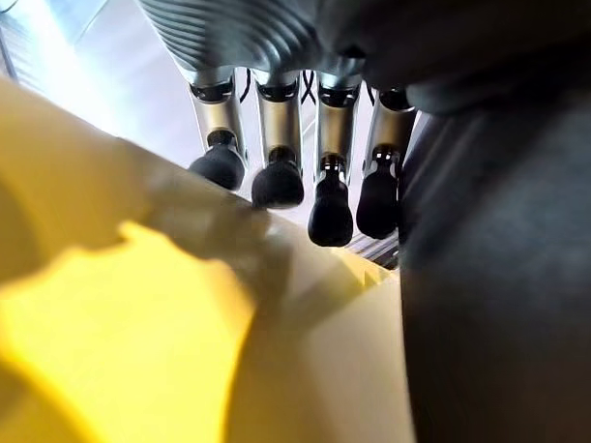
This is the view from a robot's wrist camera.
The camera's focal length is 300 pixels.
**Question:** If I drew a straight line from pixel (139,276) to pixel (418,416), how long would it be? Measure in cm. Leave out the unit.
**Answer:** 7.0

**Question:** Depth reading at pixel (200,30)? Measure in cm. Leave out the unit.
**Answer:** 7.5

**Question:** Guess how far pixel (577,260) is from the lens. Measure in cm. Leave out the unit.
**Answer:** 5.2

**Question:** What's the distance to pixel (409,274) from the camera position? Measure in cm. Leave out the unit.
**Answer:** 8.4

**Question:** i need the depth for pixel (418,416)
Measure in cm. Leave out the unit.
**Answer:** 6.5

